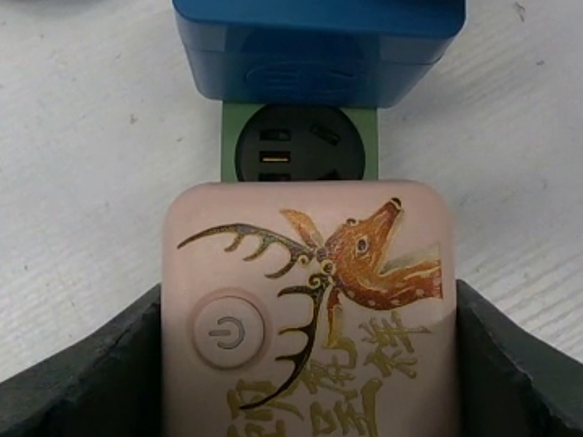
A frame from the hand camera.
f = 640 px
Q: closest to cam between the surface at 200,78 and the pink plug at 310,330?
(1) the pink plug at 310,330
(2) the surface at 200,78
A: (1)
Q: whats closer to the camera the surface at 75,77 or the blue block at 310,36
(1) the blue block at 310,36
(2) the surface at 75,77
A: (1)
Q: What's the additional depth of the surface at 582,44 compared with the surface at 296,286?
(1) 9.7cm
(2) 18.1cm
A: (1)
